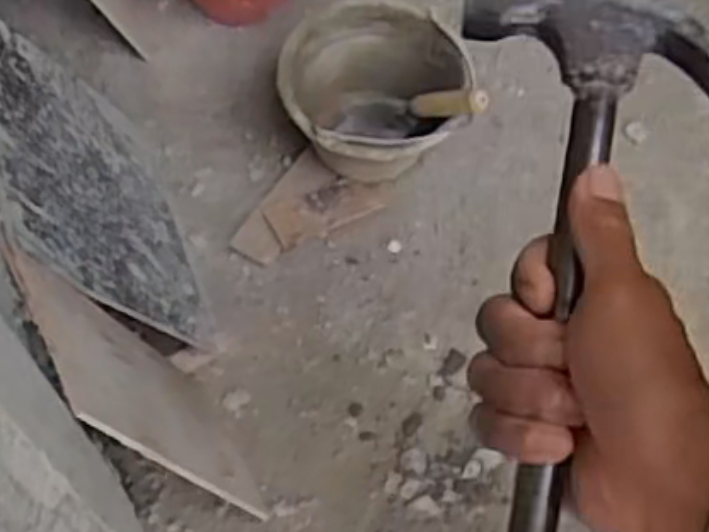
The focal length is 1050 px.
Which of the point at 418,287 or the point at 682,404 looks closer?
the point at 682,404

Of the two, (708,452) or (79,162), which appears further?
(79,162)

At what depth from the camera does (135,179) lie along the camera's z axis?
1.50m

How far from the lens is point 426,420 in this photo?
142.2 centimetres

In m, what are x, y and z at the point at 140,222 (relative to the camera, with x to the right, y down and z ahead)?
(-0.296, -0.060, 1.428)

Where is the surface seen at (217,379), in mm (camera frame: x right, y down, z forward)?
(-189, 155, 1430)

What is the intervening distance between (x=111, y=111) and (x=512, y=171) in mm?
628

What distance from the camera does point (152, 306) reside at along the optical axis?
1.31m

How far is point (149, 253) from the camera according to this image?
139.4 centimetres

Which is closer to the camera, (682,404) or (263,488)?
(682,404)

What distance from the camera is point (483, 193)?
1640 mm

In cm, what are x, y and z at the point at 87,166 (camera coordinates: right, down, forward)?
(-34.8, -13.0, 134.0)

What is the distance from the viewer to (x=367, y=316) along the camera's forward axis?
1.49 m

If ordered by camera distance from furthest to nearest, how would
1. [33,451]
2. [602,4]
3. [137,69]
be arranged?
[137,69]
[33,451]
[602,4]

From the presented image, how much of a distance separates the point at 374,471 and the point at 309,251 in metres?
0.34

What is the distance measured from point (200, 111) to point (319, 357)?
45.5 centimetres

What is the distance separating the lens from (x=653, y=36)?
0.48m

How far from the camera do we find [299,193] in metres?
1.55

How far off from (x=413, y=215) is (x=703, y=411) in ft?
3.98

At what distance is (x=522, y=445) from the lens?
0.42 metres

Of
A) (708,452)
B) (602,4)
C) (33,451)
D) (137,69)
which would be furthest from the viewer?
(137,69)

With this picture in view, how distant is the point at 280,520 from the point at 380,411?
0.663ft

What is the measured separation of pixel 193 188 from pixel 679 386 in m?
1.25
